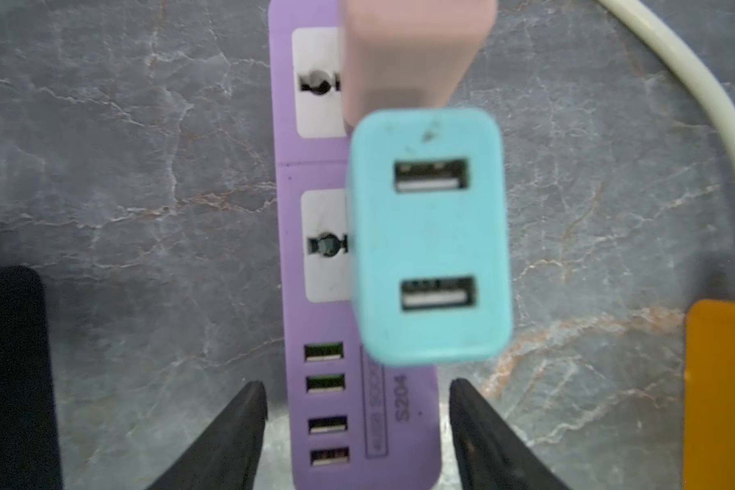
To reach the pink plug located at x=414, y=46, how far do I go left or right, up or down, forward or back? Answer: 1.1 cm right / 9.4 cm up / 0.6 cm back
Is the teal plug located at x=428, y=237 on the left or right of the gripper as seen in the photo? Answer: right
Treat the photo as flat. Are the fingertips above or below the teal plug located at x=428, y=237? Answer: below
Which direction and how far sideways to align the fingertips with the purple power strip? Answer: 0.8 cm left
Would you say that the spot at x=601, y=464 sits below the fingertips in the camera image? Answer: yes
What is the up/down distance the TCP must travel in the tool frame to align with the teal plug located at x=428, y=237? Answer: 6.8 cm up
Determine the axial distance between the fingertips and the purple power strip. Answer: 0.6 cm
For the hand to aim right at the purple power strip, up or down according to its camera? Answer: up
